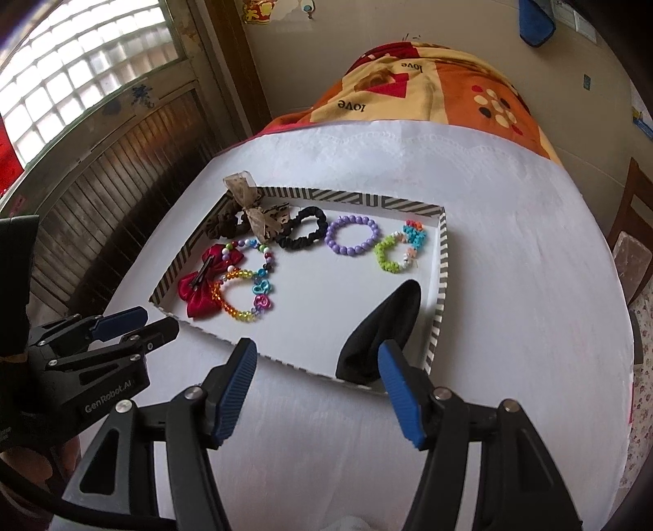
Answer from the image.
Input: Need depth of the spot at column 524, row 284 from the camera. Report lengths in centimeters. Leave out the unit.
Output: 22.9
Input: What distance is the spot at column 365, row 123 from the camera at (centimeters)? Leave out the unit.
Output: 37.5
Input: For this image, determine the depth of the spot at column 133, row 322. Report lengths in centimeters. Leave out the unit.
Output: 17.3
